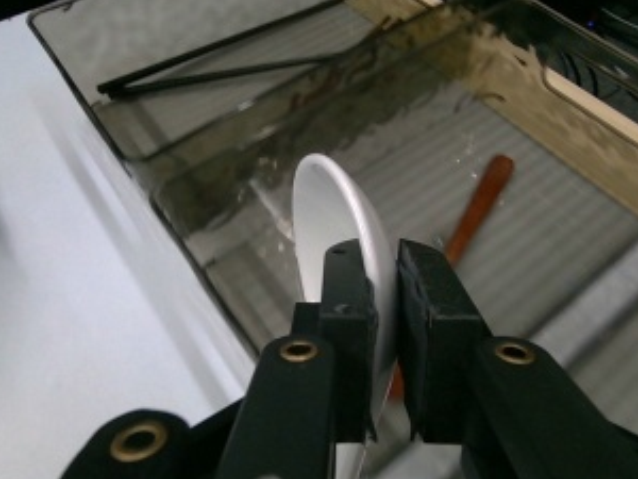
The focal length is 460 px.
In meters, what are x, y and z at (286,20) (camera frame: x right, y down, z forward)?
(-0.028, -0.189, 0.401)

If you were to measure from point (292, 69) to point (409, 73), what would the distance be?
0.357 ft

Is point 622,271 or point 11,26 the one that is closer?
point 622,271

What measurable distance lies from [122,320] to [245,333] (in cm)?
7.2

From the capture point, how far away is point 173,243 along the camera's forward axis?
28.8cm

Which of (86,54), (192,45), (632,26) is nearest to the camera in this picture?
(86,54)

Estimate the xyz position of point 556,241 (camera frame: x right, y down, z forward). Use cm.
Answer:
(14.3, 0.1, 27.4)

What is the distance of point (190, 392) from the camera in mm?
240

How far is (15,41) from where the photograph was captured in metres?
0.410

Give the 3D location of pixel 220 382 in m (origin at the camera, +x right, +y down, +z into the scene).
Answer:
(-0.051, 0.074, 0.241)

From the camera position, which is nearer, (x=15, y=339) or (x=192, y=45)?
(x=15, y=339)

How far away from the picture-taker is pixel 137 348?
254 mm

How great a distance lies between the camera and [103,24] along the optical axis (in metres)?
0.322

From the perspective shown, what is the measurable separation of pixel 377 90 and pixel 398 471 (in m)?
0.218

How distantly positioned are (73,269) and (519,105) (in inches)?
12.47

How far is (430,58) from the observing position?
30.0cm

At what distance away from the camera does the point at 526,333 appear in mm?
245

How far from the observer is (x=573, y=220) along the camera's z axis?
0.281 meters

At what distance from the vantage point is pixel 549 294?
255 mm

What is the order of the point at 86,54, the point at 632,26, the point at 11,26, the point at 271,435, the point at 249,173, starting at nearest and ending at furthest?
the point at 271,435
the point at 249,173
the point at 86,54
the point at 11,26
the point at 632,26

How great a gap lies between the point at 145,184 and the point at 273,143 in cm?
7.5

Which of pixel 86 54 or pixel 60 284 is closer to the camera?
pixel 60 284
